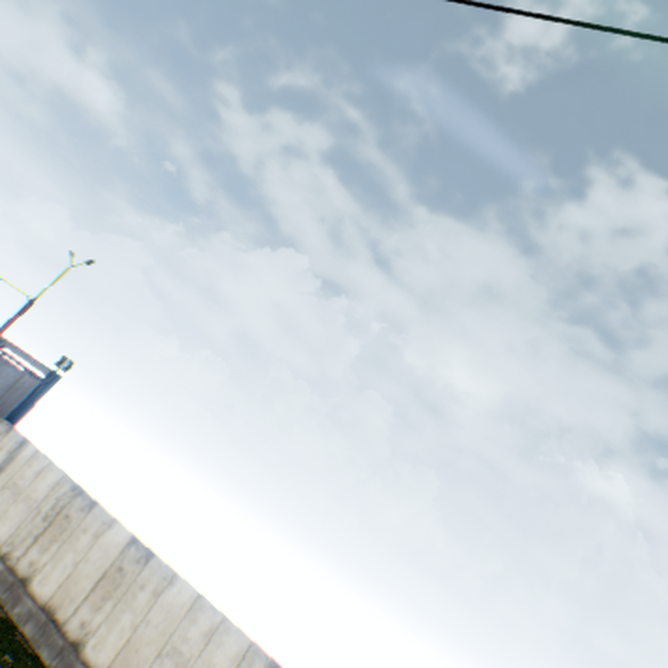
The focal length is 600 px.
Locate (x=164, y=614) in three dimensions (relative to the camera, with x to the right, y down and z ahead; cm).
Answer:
(-437, 752, 1974)

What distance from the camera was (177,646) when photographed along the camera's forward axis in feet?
62.2

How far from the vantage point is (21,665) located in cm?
1961

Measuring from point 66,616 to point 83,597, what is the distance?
60cm

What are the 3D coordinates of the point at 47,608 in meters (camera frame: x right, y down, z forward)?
(-8.24, 7.90, 21.95)

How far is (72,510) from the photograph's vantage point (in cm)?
2404

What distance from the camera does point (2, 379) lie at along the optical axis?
104 feet

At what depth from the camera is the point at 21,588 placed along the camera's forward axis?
75.3 ft

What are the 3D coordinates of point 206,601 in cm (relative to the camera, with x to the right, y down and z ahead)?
(-319, 711, 1931)

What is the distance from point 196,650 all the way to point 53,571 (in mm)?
6774

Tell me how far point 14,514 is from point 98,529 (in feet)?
14.4

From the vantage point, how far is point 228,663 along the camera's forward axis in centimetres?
1792

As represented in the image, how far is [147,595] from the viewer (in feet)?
66.9

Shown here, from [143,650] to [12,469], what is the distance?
1098 cm

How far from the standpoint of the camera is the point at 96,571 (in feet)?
71.9

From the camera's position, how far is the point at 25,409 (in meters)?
29.9

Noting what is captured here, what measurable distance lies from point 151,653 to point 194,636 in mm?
1315
